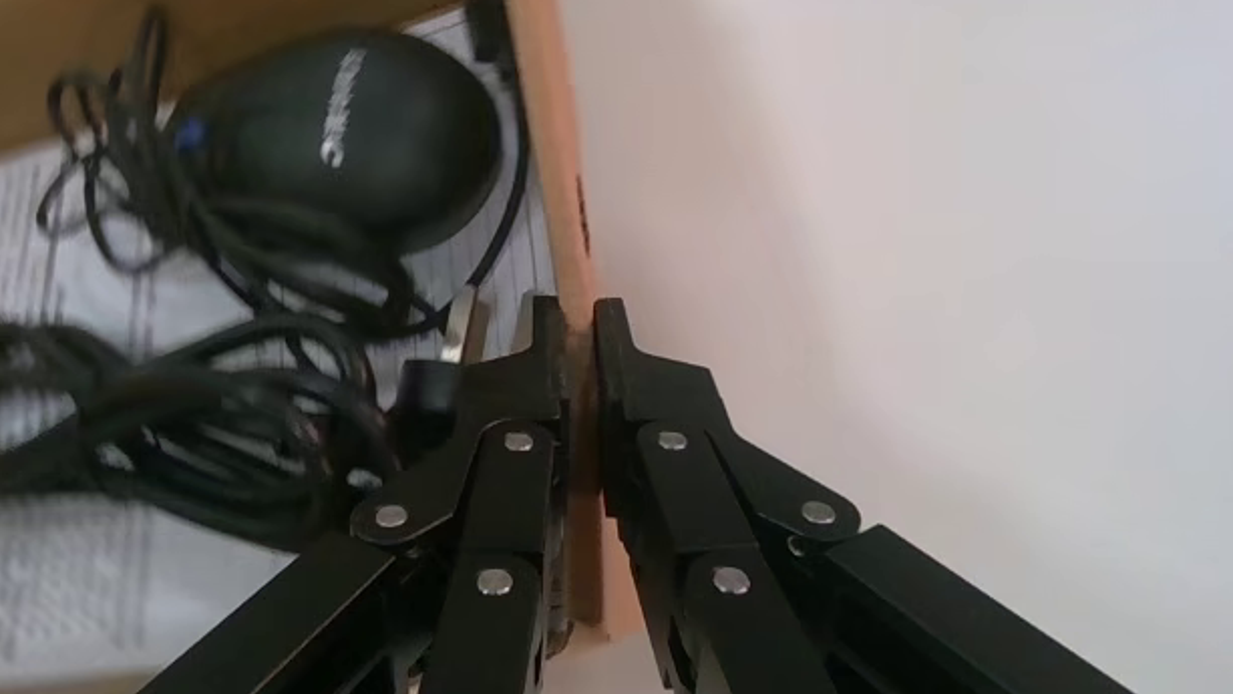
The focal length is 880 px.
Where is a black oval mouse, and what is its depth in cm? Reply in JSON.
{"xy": [346, 127], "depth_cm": 20.7}
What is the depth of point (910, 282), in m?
0.229
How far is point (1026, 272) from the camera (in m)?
0.221
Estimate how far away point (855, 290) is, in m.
0.233
